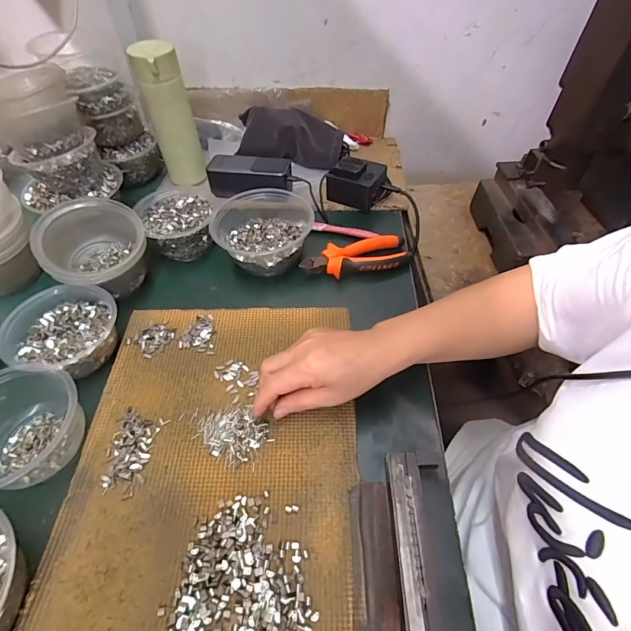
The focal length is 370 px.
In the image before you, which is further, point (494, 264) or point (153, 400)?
point (494, 264)

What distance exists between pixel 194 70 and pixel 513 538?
0.811 meters

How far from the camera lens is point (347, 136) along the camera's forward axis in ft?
2.249

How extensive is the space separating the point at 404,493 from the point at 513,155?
72.6 cm

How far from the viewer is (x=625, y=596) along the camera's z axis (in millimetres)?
197

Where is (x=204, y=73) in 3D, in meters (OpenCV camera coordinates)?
(-0.201, -0.439, 0.671)

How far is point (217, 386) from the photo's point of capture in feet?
1.302

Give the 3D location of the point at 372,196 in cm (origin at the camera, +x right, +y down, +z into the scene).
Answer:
(8.9, -18.4, 57.3)

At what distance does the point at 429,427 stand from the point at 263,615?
0.693ft

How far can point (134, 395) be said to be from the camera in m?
0.391

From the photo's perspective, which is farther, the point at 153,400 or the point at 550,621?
the point at 153,400

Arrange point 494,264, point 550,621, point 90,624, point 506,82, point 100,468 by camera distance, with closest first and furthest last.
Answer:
point 550,621 < point 90,624 < point 100,468 < point 494,264 < point 506,82

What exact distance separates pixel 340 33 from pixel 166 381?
1.930 feet

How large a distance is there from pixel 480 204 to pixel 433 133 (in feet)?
0.748

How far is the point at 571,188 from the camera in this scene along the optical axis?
44.5cm

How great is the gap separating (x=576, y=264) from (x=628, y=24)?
8.84 inches

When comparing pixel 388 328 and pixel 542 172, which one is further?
pixel 542 172

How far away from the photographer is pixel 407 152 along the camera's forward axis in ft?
2.443

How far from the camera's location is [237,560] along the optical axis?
0.294m

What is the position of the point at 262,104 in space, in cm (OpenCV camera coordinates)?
(-9.8, -39.2, 68.5)

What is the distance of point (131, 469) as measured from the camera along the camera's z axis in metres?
0.343

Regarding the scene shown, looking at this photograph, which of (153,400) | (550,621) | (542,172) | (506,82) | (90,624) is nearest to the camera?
(550,621)

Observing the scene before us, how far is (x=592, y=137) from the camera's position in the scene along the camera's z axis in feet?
1.286
